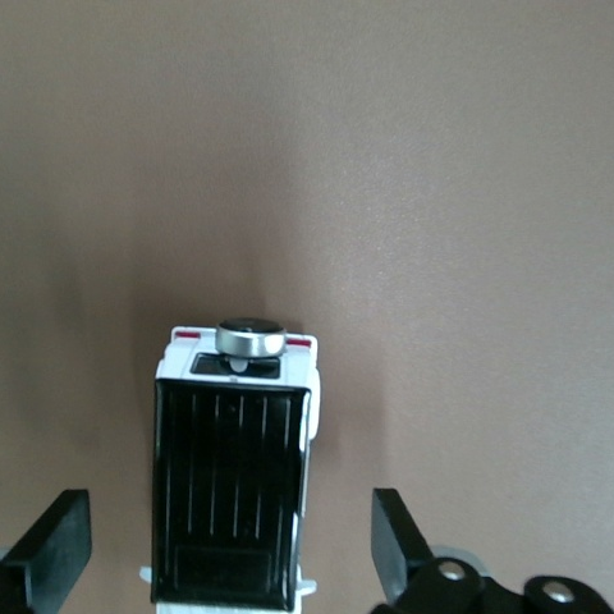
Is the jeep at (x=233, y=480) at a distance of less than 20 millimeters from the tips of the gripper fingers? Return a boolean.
False
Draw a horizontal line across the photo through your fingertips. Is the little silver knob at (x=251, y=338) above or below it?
The little silver knob at (x=251, y=338) appears above the fingertips in the photo.
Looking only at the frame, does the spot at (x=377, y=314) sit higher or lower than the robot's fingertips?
In the frame, the spot at (x=377, y=314) appears higher than the robot's fingertips.
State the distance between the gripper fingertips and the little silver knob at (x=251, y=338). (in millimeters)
60 millimeters in a straight line.
